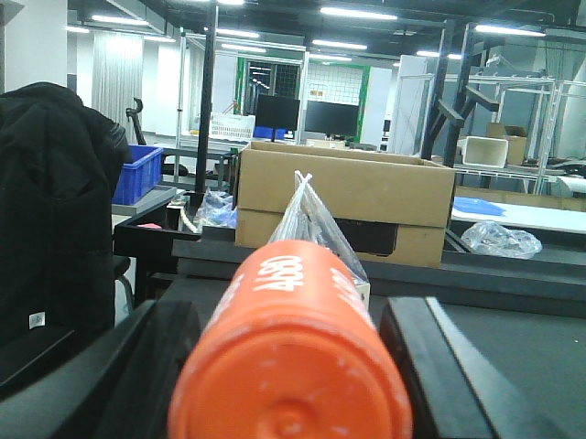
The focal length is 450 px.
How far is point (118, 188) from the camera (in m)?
1.44
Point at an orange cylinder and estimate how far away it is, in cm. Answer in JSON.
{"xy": [289, 361], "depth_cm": 7.9}
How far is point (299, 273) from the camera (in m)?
0.11
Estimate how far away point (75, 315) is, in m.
1.00
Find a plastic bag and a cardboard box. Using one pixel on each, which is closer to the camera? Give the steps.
Plastic bag: pixel (487, 237), depth ≈ 160.1 cm
Cardboard box: pixel (389, 201), depth ≈ 95.1 cm
Depths: 95.1 < 160.1
Answer: cardboard box
